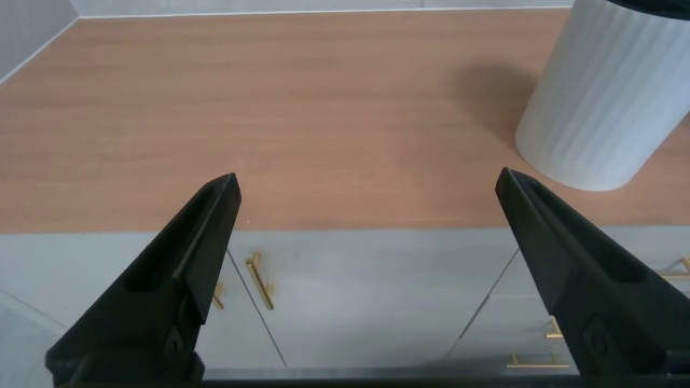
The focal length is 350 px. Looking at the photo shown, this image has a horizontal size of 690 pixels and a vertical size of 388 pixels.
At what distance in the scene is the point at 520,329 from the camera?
72.0 centimetres

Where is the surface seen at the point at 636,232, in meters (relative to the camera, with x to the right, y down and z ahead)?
(0.354, 0.040, 0.424)

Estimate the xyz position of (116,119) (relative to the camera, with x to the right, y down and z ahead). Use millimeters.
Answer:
(-370, -131, 570)

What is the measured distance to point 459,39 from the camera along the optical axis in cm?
73.1

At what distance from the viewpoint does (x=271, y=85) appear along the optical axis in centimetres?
62.6

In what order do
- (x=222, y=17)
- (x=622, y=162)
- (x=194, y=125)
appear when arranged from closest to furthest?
(x=622, y=162)
(x=194, y=125)
(x=222, y=17)

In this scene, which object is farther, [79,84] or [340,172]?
[79,84]

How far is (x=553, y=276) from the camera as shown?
0.098 meters

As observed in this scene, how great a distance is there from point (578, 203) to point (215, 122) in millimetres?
521

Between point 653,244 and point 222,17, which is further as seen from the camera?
point 222,17

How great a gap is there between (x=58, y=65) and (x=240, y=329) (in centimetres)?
64.7

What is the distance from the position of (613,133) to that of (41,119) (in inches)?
32.29

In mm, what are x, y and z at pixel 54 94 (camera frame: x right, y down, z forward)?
(-524, -190, 632)

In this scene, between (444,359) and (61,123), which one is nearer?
(61,123)

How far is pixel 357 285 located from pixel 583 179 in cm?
33.4

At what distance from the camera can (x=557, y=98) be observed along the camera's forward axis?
41.2 centimetres

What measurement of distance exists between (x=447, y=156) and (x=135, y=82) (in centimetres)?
57.7

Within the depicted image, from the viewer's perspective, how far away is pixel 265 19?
82.9cm

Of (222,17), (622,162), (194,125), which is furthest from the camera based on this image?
(222,17)

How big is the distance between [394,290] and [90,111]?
586 mm

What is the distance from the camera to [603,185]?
434 millimetres

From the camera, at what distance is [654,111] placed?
0.349 meters

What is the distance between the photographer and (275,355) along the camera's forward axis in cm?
85.1
